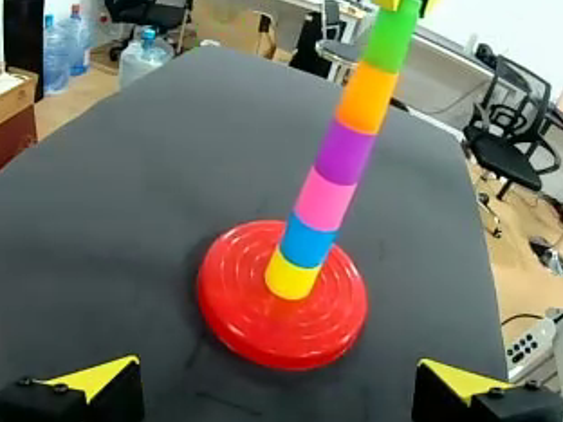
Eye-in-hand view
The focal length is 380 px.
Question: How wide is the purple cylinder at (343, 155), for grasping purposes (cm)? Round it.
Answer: 3 centimeters

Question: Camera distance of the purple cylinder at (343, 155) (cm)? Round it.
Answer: 27 centimeters

